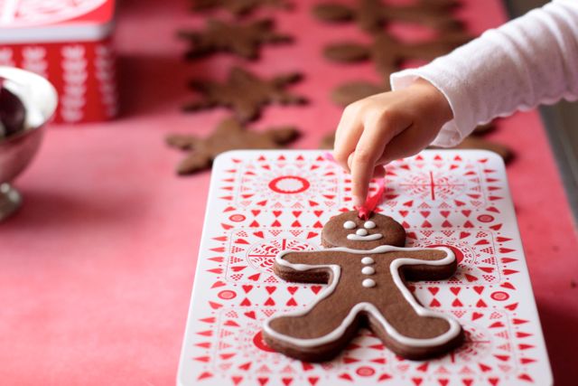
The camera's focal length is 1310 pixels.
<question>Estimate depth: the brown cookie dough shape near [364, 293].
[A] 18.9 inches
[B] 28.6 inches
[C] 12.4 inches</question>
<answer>B</answer>
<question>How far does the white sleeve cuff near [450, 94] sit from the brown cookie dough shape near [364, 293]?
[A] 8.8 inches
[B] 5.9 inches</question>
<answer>B</answer>
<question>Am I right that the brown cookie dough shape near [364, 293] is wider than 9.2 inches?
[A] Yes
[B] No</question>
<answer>B</answer>
